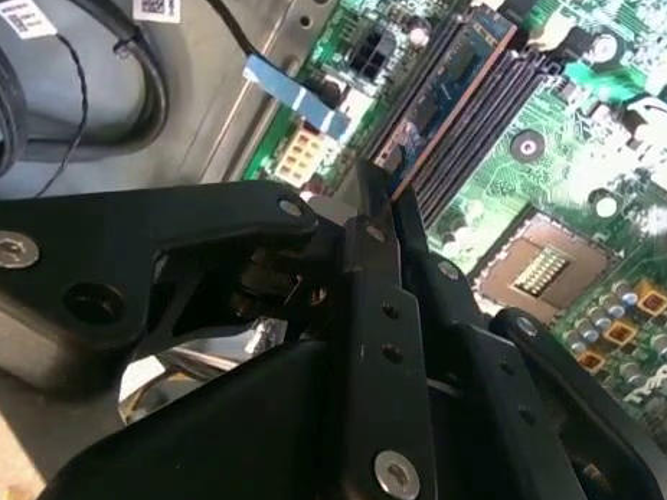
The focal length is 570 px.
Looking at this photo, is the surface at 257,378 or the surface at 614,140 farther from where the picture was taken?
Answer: the surface at 614,140
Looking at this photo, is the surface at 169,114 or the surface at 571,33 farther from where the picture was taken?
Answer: the surface at 169,114
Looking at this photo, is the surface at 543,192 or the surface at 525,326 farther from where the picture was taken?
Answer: the surface at 543,192
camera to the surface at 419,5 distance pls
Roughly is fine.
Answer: 17cm
